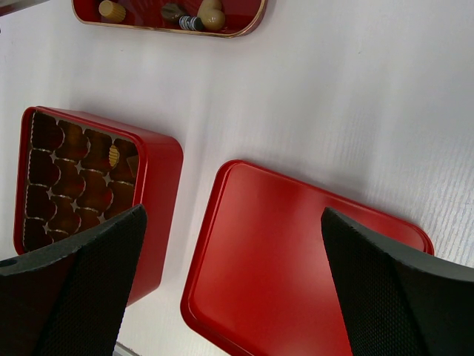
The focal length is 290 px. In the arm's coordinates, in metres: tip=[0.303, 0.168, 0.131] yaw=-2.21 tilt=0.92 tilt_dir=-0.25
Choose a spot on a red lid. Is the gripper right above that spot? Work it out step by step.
Red lid: at (261, 297)
Going straight down, the gripper lands at: (293, 193)
Error right in the picture ≈ -0.031 m
Error up in the picture ≈ -0.100 m
Picture right, in the arm's axes = (cos(yaw), sin(yaw)) = (cos(-2.21), sin(-2.21)) = (-0.597, -0.803)
Picture up, in the arm's axes = (-sin(yaw), cos(yaw)) = (0.803, -0.597)
Move = error right * picture right + error up * picture up = -0.031 * (-0.597, -0.803) + (-0.100) * (0.803, -0.597) = (-0.062, 0.085) m
Goal = tip + move = (0.303, 0.168) + (-0.062, 0.085) = (0.241, 0.253) m
Length of the move = sqrt((-0.062)^2 + 0.085^2) = 0.105 m
Lined up (within 0.02 m)? 0.105 >= 0.02, so no
